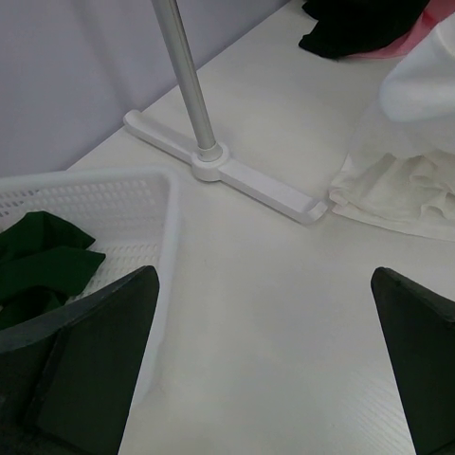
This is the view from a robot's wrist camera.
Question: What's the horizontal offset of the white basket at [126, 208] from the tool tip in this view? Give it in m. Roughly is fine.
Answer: 0.18 m left

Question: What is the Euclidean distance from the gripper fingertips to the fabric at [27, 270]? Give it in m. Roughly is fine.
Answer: 0.36 m

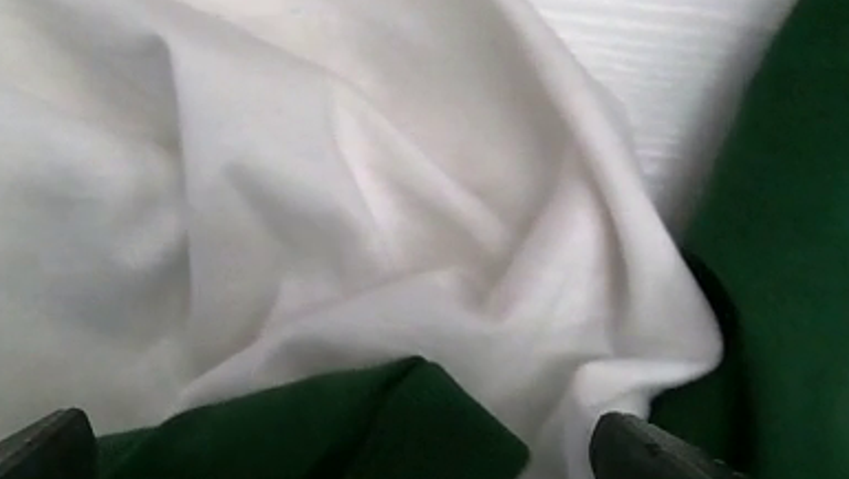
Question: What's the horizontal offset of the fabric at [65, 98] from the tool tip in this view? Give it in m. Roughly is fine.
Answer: 0.06 m left

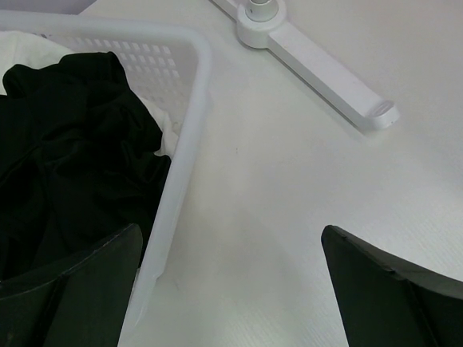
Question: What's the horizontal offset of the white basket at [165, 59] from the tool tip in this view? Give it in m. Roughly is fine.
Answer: 0.07 m left

